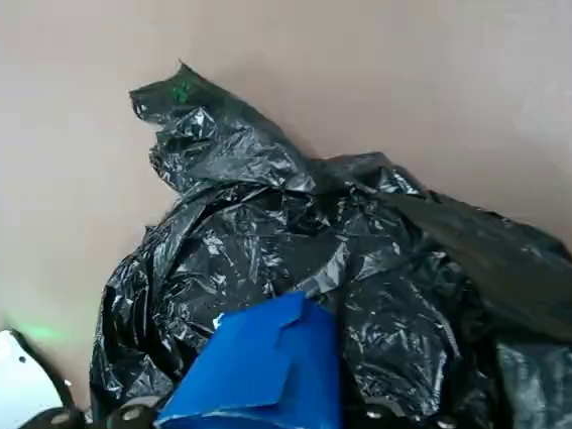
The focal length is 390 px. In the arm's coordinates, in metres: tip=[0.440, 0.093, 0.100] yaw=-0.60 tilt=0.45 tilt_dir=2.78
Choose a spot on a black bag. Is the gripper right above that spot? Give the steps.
Black bag: at (468, 313)
Where the gripper would land: (352, 298)
Gap right in the picture ≈ 0.067 m
Gap up in the picture ≈ 0.006 m (measured parallel to the ground, though from here the point appears below the landing spot)
Picture right, in the arm's axes = (cos(yaw), sin(yaw)) = (cos(-0.60), sin(-0.60)) = (0.825, -0.565)
Picture up, in the arm's axes = (-sin(yaw), cos(yaw)) = (0.565, 0.825)
Move = gap right * picture right + gap up * picture up = 0.067 * (0.825, -0.565) + 0.006 * (0.565, 0.825) = (0.059, -0.033) m
Target = tip + move = (0.440, 0.093) + (0.059, -0.033) = (0.499, 0.060) m
Length of the move = sqrt(0.059^2 + (-0.033)^2) = 0.068 m
Lined up (within 0.02 m)? 0.068 >= 0.02, so no
